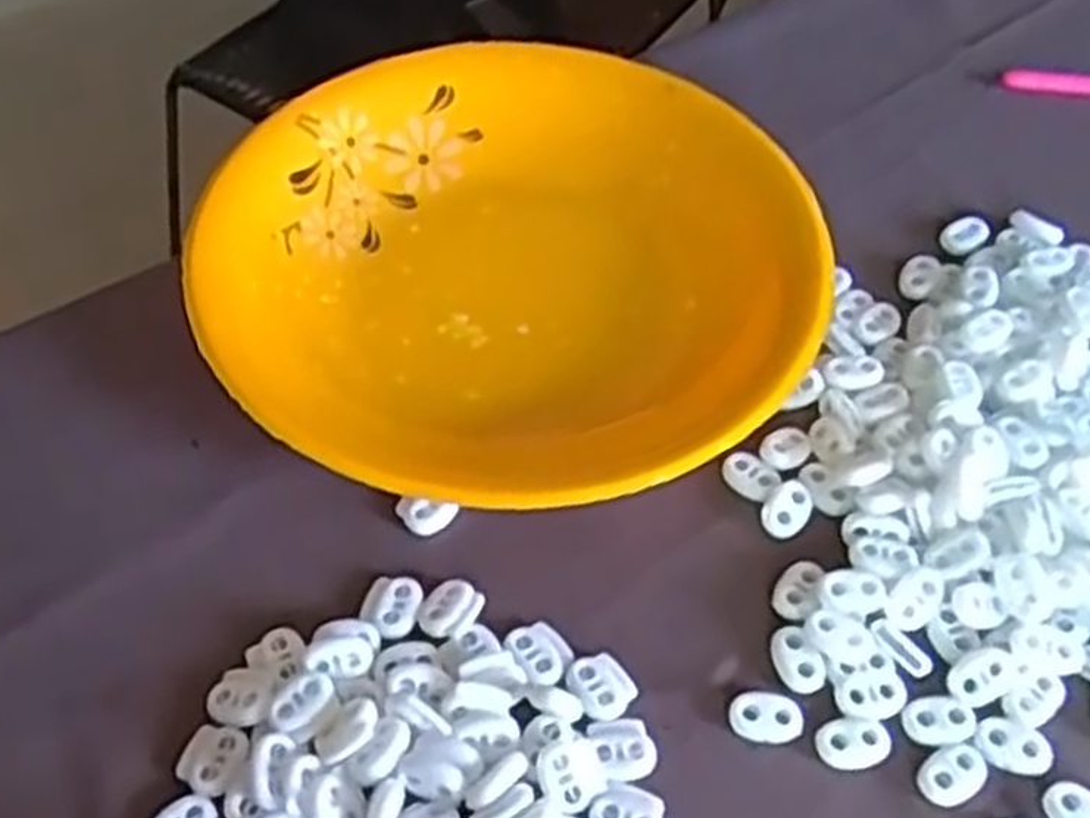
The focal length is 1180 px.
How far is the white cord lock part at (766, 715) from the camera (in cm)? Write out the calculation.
Edges: (727, 717), (804, 717)
Real size ≈ 2.4 cm
Size in pixels = 804 - 727 = 77 px
Distance from the camera = focal length · real size / size in pixels = 1180 · 2.4 / 77 = 36.8 cm
